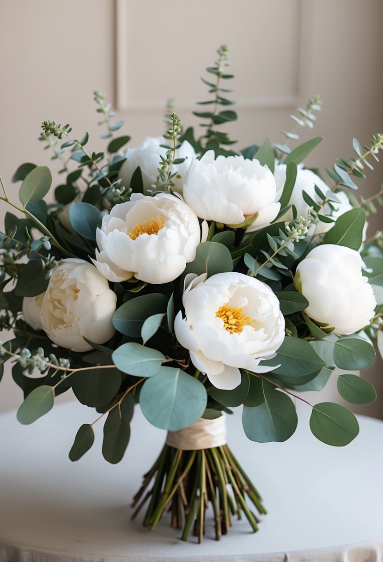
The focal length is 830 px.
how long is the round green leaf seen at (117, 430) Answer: 6.8 centimeters
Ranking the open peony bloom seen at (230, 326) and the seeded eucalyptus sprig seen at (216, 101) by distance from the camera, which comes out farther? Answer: the seeded eucalyptus sprig
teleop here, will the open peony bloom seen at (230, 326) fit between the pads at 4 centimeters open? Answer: no
